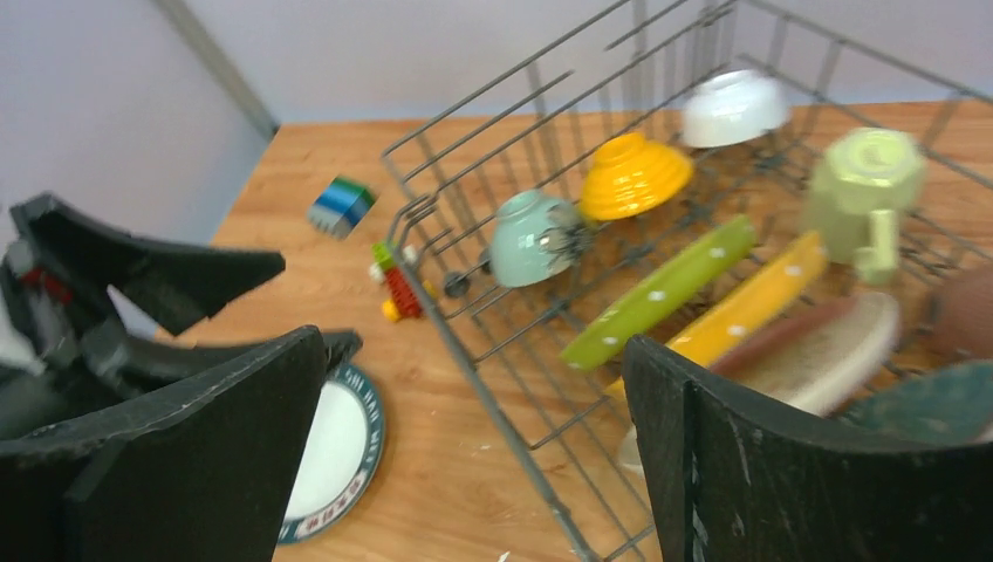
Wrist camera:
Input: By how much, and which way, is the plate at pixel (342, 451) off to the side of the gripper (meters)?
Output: 0.154 m left
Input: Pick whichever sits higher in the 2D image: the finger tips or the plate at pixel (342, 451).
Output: the finger tips
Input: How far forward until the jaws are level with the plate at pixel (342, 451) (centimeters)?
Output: 11.8 cm
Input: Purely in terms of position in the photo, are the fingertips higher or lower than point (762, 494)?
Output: higher
